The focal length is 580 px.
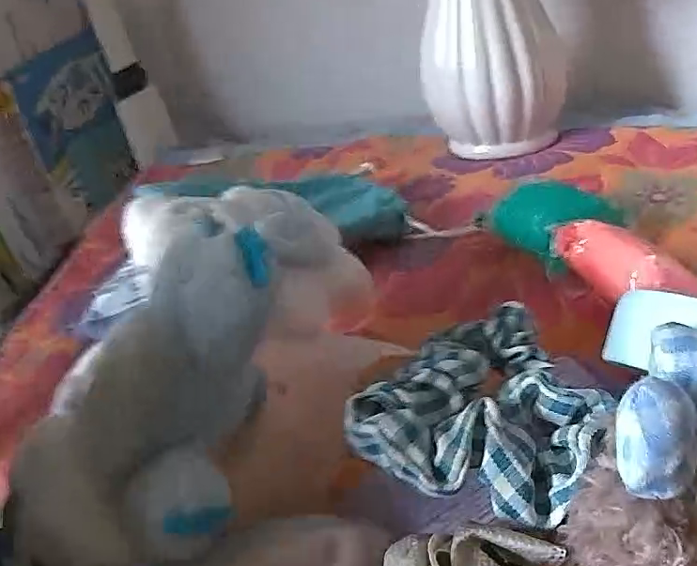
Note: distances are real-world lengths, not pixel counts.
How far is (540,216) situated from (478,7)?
162 mm

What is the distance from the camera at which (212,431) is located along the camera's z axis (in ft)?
0.491

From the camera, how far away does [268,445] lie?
0.526ft

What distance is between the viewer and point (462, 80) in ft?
1.140

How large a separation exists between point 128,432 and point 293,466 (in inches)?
2.02

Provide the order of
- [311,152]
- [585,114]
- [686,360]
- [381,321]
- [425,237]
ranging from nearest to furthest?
[686,360] → [381,321] → [425,237] → [585,114] → [311,152]

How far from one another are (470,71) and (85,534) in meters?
0.321

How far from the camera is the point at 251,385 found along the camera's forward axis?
16.0 cm

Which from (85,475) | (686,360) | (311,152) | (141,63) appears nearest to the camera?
(686,360)

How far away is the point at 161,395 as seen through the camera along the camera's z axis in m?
0.142

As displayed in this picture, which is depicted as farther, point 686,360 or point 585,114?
point 585,114

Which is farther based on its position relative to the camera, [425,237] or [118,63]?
[118,63]

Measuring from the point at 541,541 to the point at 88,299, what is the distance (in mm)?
379

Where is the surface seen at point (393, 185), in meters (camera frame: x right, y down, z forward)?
(0.026, -0.064, 0.374)

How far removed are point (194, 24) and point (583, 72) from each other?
0.375 meters

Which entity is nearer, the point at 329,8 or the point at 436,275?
the point at 436,275

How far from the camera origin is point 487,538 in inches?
4.06

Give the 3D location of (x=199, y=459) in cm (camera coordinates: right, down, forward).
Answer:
(-4.0, 4.3, 14.2)

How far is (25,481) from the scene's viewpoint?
13.3 cm

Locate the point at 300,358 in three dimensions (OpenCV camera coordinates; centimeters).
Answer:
(-1.5, 2.2, 17.8)

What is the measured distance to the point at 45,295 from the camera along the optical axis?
0.446m

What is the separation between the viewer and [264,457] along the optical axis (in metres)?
0.159

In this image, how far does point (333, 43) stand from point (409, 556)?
49.0cm
